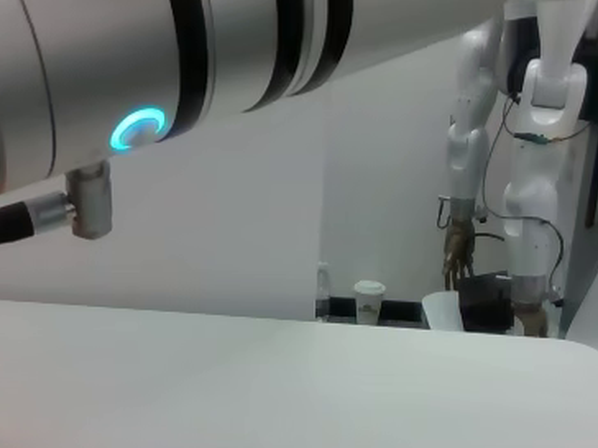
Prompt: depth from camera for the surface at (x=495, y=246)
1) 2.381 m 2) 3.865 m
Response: 1) 2.381 m

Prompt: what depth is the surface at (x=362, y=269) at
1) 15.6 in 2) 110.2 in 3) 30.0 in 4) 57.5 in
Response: 2) 110.2 in

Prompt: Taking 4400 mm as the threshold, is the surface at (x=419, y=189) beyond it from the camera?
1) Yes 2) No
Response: 2) No

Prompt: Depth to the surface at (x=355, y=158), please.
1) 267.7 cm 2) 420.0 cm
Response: 1) 267.7 cm

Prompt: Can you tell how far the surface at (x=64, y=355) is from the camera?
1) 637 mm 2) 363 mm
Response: 1) 637 mm

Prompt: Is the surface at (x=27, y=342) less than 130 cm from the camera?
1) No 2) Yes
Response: 2) Yes

